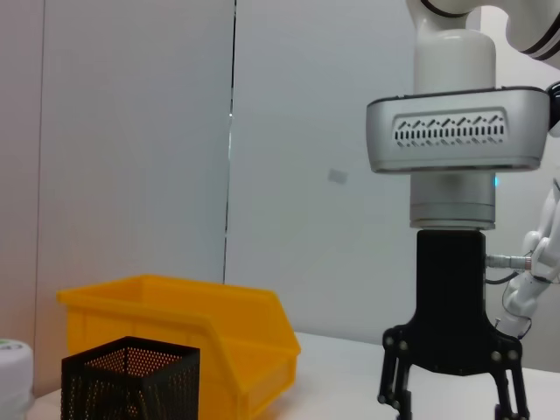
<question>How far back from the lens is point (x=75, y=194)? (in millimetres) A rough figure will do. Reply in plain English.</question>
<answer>The estimated depth of point (x=75, y=194) from the camera is 620mm.</answer>
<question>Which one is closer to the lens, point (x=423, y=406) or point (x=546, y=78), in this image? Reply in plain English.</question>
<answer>Weighing point (x=423, y=406) against point (x=546, y=78) for camera distance, the nearer is point (x=423, y=406).</answer>
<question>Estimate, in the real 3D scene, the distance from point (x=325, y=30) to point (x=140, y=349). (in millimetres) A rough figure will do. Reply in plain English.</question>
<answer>distance from point (x=325, y=30) to point (x=140, y=349) is roughly 634mm</answer>
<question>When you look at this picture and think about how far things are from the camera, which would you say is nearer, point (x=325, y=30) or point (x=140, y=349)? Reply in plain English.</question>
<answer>Of point (x=325, y=30) and point (x=140, y=349), the one in front from the camera's view is point (x=140, y=349).</answer>
